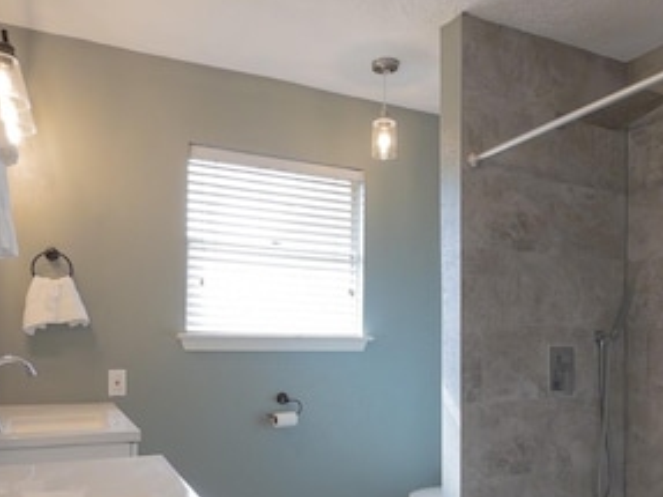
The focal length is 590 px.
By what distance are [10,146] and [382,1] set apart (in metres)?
1.36

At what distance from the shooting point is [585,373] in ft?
7.67

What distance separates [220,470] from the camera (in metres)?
2.54

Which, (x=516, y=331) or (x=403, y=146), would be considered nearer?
(x=516, y=331)

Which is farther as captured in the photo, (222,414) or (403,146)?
(403,146)

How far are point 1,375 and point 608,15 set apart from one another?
106 inches

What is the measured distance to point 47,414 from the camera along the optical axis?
2158 mm

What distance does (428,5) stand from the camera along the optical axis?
7.70 feet

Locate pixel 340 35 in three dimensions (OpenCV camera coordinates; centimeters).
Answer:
(5, -82, 257)

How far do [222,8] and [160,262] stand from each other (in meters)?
1.02

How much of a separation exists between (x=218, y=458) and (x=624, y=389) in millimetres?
1812

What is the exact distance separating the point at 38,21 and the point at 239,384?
63.9 inches

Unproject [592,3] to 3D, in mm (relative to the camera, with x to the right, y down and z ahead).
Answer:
(968, -865, 2297)

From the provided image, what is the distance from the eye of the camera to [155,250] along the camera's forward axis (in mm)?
2621

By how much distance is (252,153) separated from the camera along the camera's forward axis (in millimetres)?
2849

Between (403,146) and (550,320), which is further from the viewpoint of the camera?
(403,146)

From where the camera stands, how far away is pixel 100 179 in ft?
8.50

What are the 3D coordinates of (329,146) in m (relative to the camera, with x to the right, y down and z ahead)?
(0.01, -0.45, 2.99)

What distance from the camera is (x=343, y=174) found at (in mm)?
2997

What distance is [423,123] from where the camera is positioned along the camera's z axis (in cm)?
320

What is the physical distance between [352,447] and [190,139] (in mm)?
1594
